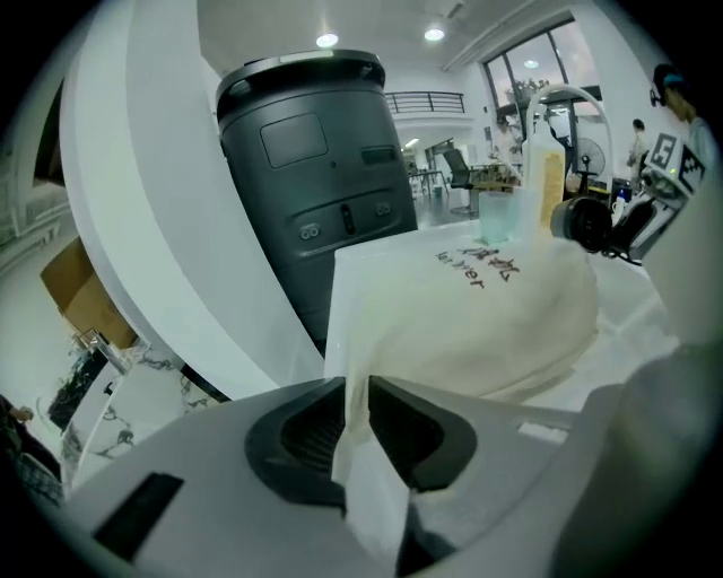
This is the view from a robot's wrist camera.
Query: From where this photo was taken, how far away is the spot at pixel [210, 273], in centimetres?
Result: 22.3
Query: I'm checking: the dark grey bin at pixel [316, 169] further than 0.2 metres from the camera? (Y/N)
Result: Y
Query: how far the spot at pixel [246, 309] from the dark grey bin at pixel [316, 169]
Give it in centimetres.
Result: 38.0
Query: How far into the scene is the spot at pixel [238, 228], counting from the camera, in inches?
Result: 12.4
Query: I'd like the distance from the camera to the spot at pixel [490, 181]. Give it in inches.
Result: 74.9
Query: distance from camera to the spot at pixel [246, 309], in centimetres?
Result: 30.0
